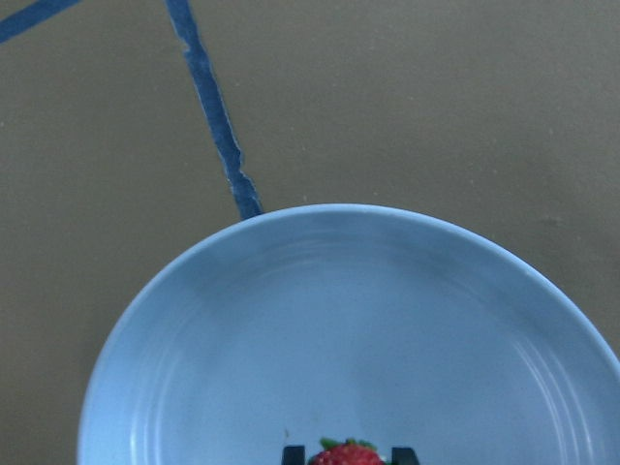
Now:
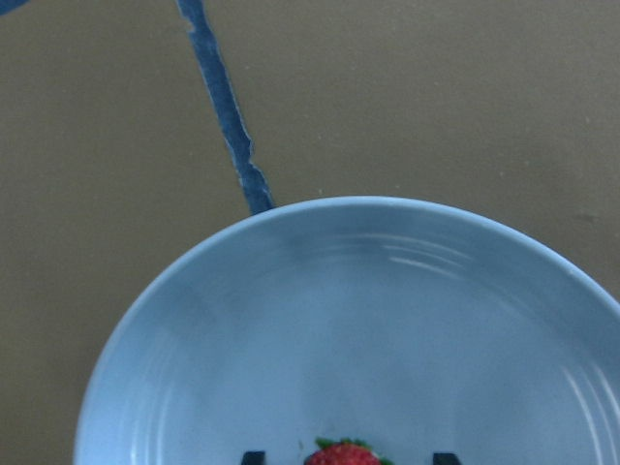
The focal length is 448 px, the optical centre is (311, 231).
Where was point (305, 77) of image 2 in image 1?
[291, 92]
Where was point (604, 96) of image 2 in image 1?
[565, 110]
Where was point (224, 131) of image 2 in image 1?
[216, 143]
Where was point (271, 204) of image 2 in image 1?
[260, 210]
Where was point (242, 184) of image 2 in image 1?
[233, 192]
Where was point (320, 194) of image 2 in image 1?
[305, 201]
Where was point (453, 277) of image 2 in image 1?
[426, 278]
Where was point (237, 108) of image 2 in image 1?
[229, 121]
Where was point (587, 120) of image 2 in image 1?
[550, 132]
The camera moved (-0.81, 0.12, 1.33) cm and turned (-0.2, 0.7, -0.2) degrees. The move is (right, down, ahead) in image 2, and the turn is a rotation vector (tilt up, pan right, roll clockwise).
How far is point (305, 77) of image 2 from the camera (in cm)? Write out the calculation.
Same point in image 1: (291, 92)
Lens distortion: small
Without the rotation = (291, 92) rotated by (0.2, -0.7, 0.2) degrees = (286, 90)
Parallax in x = 286 - 305 = -19 px
Pixels from centre = 286 - 311 = -25 px
Depth = (focal length * move right - pixels from centre * move ahead) / parallax = (448 * (-0.81) - (-25) * 1.33) / (-19) = (-362.88 - (-33.25)) / (-19) = -329.63 / (-19) = 17.3 cm
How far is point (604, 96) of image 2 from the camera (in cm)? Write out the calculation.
Same point in image 1: (565, 110)
Lens distortion: small
Without the rotation = (565, 110) rotated by (0.2, -0.7, 0.2) degrees = (558, 110)
Parallax in x = 558 - 604 = -46 px
Pixels from centre = 558 - 311 = 247 px
Depth = (focal length * move right - pixels from centre * move ahead) / parallax = (448 * (-0.81) - 247 * 1.33) / (-46) = (-362.88 - 328.51) / (-46) = -691.39 / (-46) = 15.0 cm
